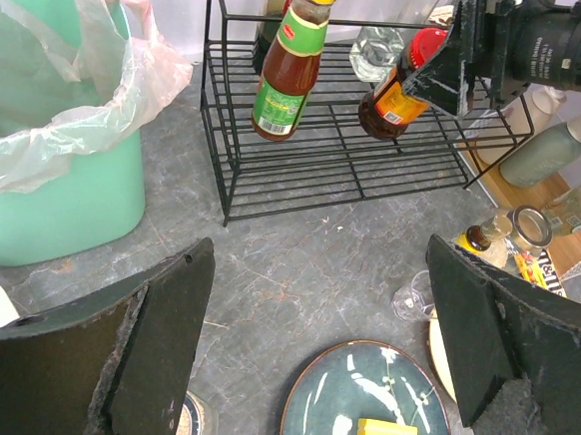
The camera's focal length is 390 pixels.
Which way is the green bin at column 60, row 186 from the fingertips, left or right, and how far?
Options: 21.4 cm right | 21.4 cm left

21.4 cm left

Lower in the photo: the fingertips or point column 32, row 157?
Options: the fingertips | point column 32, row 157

the fingertips

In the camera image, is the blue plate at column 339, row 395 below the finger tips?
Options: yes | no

yes

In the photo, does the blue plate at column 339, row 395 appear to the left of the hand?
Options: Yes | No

No

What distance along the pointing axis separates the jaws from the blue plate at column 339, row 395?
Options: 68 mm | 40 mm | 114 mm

40 mm

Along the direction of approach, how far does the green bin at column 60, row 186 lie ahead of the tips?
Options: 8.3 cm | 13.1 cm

13.1 cm

